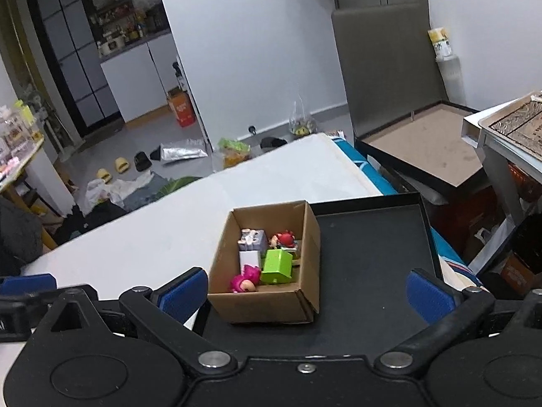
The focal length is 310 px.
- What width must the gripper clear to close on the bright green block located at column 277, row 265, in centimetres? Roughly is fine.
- 5 cm
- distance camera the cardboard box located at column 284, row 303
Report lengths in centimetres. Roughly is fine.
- 41 cm
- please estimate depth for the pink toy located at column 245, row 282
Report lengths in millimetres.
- 505 mm
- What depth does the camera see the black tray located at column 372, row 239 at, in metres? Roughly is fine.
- 0.58 m
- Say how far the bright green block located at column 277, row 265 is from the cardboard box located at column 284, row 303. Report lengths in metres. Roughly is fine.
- 0.10 m
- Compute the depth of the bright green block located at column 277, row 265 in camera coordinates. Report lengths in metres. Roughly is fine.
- 0.51 m
